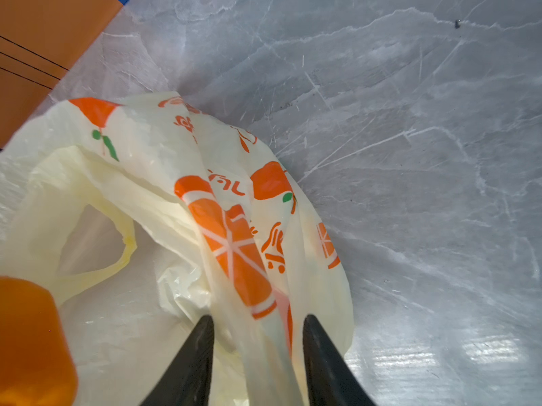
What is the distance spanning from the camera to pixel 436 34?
7.75 inches

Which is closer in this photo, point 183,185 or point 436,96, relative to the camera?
point 183,185

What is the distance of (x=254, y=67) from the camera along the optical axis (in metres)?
0.267

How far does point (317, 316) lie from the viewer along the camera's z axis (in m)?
0.171

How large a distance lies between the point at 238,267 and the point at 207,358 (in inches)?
1.32

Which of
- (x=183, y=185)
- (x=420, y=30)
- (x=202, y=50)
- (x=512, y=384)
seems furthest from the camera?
(x=202, y=50)

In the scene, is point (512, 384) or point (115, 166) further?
point (512, 384)

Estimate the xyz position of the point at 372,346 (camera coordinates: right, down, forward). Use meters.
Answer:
(0.086, 0.115, 0.204)

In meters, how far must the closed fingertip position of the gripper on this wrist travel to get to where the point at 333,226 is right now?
0.145

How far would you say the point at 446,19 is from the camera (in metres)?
0.195

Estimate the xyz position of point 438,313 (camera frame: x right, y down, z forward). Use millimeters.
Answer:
(130, 80, 187)

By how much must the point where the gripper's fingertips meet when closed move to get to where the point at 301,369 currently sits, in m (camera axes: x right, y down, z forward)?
(0.021, 0.029, 0.020)

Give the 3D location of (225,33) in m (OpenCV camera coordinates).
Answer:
(-0.060, -0.207, 0.288)

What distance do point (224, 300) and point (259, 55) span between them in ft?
0.885

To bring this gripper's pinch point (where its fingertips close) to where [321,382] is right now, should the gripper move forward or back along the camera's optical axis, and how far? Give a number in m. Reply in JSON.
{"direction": "back", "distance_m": 0.024}

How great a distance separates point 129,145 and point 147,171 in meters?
0.018

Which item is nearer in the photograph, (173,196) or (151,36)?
(173,196)

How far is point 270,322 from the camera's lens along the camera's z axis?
0.265ft

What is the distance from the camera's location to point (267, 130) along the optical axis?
10.07 inches

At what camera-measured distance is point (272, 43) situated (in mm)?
259

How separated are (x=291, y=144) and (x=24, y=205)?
0.224 meters

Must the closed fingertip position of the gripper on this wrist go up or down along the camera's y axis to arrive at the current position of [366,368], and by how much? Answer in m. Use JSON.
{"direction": "down", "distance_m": 0.086}

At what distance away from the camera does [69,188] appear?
0.159m

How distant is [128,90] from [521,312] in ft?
1.698

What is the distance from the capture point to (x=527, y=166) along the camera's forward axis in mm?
172

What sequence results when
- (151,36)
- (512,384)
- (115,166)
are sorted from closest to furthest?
(115,166) < (512,384) < (151,36)

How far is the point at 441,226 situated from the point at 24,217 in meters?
0.313
